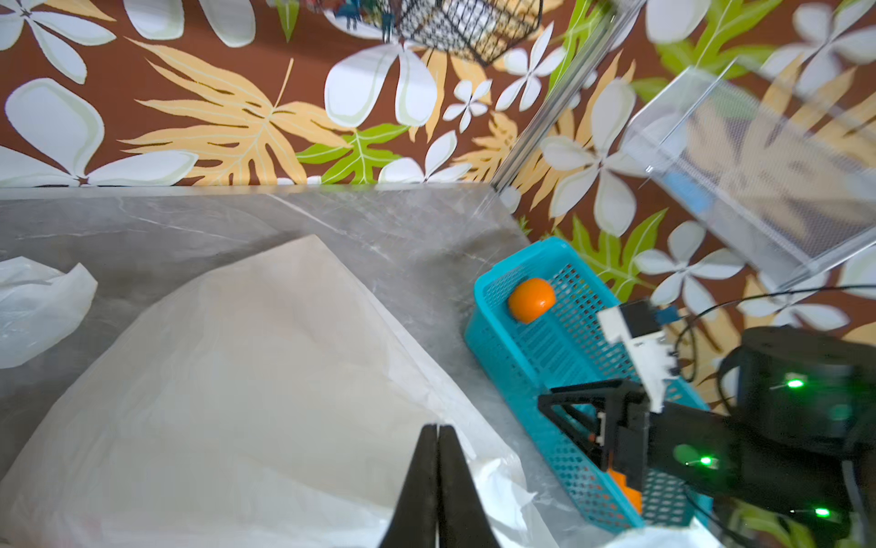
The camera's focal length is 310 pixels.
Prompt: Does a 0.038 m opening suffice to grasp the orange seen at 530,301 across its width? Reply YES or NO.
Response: NO

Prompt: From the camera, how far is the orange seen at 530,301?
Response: approx. 490 mm

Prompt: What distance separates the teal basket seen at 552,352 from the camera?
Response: approx. 525 mm

